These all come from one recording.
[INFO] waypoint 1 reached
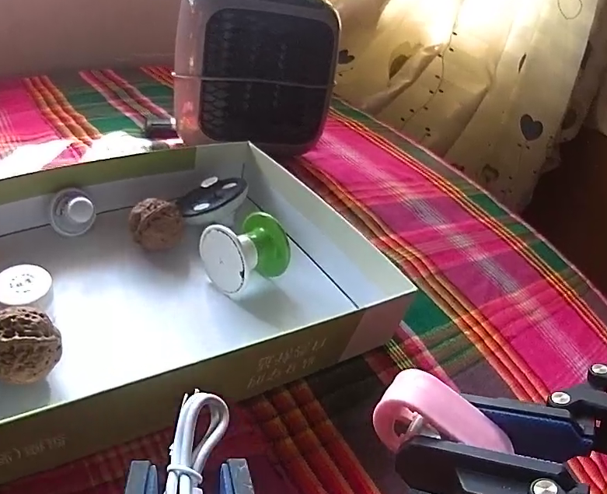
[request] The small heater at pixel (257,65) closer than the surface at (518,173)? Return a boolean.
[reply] True
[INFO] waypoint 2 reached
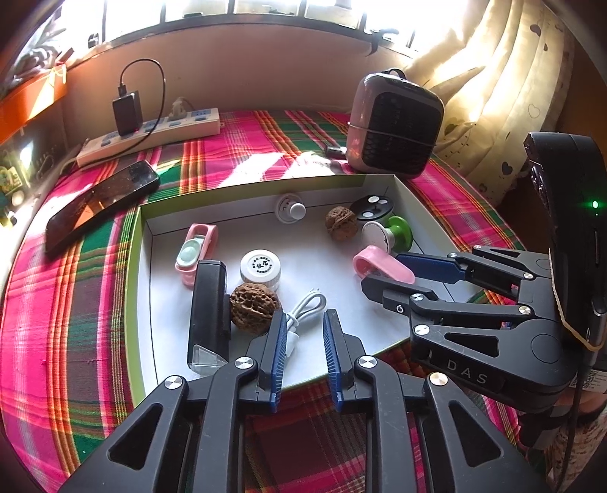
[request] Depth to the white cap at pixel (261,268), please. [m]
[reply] About 0.149 m.
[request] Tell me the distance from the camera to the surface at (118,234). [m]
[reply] About 0.168 m.
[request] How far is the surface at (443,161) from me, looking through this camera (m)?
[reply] About 0.401 m.
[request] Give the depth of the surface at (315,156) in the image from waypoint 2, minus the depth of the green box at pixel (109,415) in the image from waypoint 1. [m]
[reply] 0.156 m.
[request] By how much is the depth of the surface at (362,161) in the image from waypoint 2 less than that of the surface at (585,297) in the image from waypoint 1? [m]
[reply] 0.103 m.
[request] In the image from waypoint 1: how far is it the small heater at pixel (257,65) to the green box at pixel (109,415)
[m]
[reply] About 0.262 m.
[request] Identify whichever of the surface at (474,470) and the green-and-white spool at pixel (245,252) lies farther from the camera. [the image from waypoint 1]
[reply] The green-and-white spool at pixel (245,252).
